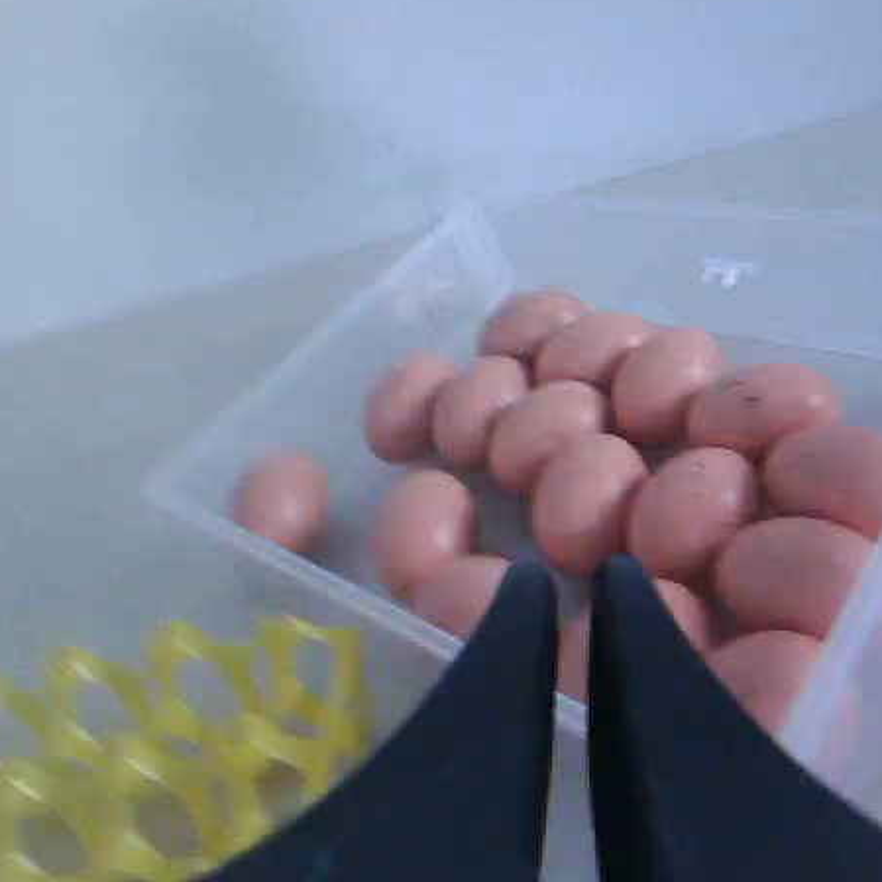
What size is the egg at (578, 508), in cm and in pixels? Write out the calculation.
Real span ≈ 5.4 cm
Edge pixels: (558, 563), (607, 435)
Span in the image = sqrt((607 - 558)^2 + (563 - 435)^2) = 137 px
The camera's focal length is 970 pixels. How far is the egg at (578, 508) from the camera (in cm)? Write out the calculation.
Distance from the camera = focal length * real span / span in the image = 970 * 5.4 / 137 = 38.2 cm
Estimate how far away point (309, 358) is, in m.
0.48
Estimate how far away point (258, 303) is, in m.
0.72
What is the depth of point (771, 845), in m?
0.06
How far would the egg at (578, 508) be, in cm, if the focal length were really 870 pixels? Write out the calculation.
Distance from the camera = focal length * real span / span in the image = 870 * 5.4 / 137 = 34.3 cm
